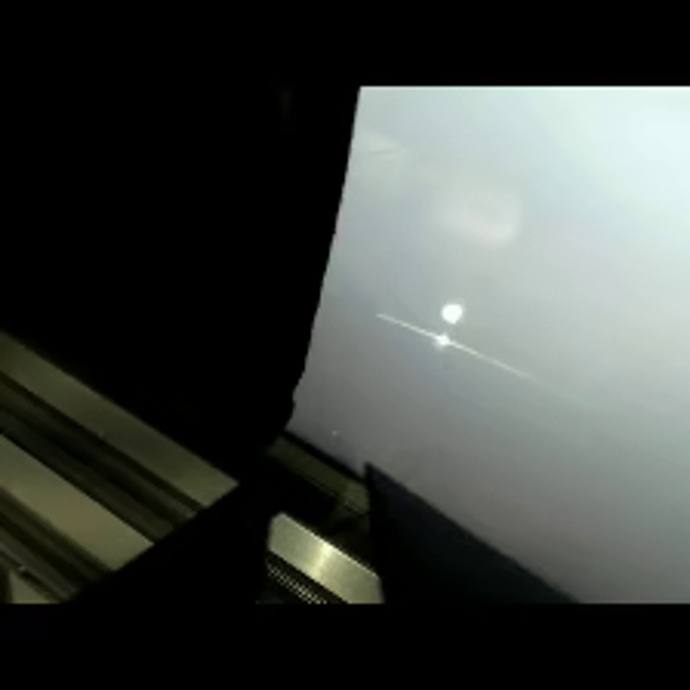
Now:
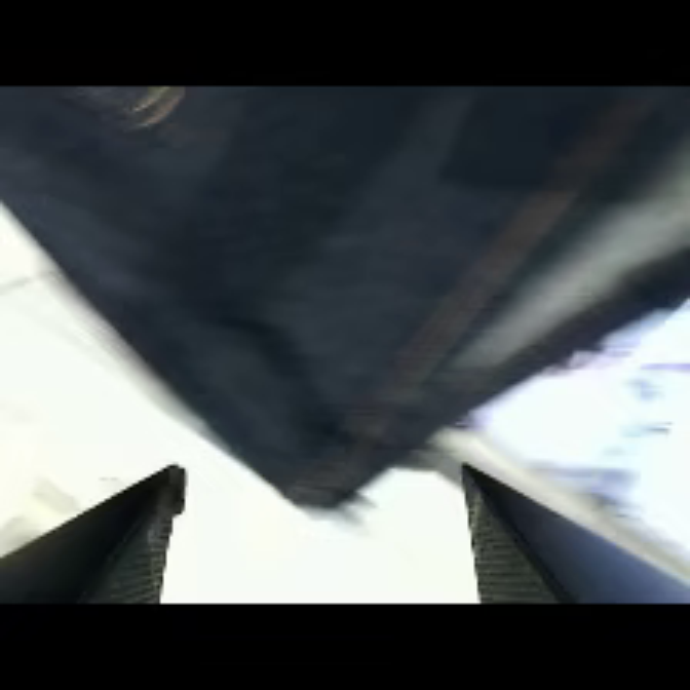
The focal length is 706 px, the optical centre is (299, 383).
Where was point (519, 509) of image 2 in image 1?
on the gripper
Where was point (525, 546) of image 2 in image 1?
on the gripper
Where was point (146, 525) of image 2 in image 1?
on the gripper
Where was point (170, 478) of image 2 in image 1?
on the gripper
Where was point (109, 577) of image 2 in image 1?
on the gripper
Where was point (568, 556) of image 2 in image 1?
on the gripper
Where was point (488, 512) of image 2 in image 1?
on the gripper
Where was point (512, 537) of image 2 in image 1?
on the gripper
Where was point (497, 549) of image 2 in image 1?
on the gripper
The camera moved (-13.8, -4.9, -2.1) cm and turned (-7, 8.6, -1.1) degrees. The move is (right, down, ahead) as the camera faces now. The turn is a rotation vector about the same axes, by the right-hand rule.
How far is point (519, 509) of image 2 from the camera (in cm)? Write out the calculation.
Same point in image 1: it moves with the camera, so can't triangulate
Depth by eye ≈ 13.8 cm
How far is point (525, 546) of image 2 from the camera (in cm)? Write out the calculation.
Same point in image 1: it moves with the camera, so can't triangulate
Depth by eye ≈ 12.7 cm
